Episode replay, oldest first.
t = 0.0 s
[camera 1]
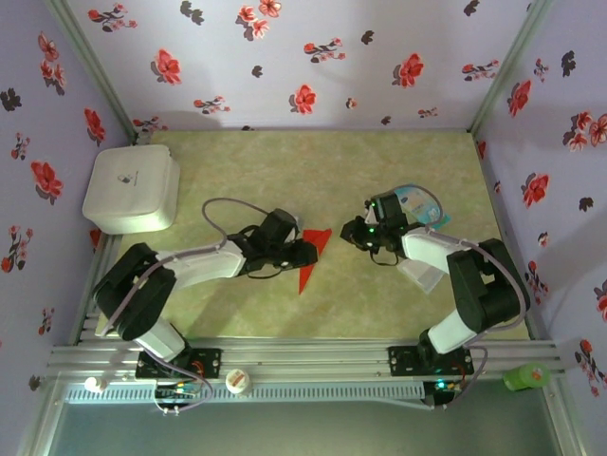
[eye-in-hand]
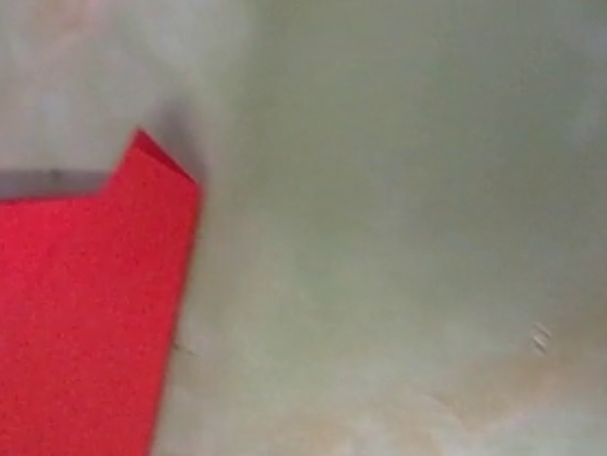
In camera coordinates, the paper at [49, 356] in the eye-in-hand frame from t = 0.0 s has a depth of 16.7 cm.
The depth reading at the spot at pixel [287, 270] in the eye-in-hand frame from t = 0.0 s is 13.6 cm.
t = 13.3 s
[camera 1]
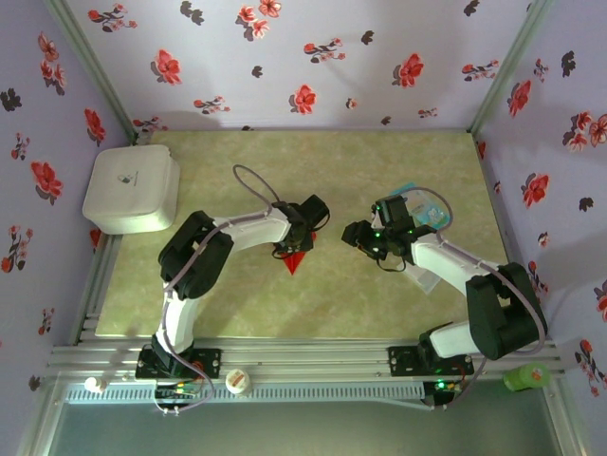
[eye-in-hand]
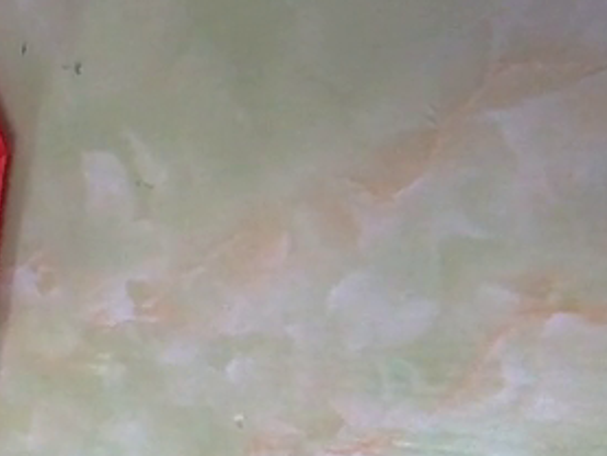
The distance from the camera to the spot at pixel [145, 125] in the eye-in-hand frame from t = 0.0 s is 14.7 cm.
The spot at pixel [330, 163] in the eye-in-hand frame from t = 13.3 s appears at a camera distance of 15.0 cm.
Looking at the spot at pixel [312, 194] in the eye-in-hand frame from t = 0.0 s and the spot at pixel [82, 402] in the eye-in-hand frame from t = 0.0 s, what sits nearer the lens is the spot at pixel [312, 194] in the eye-in-hand frame from t = 0.0 s.
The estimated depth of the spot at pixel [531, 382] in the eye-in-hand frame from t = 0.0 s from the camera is 11.8 cm.
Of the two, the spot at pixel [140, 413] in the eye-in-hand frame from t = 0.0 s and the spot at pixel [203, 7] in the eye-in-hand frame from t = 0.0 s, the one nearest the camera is the spot at pixel [203, 7] in the eye-in-hand frame from t = 0.0 s.
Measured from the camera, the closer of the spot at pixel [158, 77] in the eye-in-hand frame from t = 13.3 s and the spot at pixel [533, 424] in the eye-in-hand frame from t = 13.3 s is the spot at pixel [533, 424] in the eye-in-hand frame from t = 13.3 s.
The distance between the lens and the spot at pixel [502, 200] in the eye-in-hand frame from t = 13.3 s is 13.6 cm.
